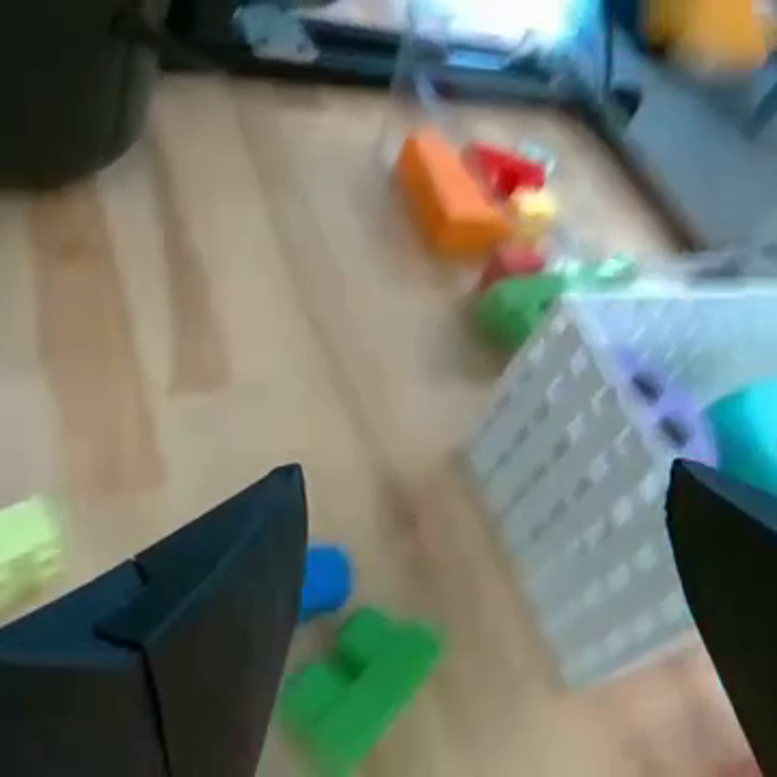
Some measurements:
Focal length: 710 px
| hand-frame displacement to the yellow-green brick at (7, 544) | left 164 millimeters, down 85 millimeters, forward 116 millimeters |
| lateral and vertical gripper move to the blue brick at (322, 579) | left 58 millimeters, down 120 millimeters |
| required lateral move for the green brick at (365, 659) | left |
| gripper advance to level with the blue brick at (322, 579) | 145 millimeters |
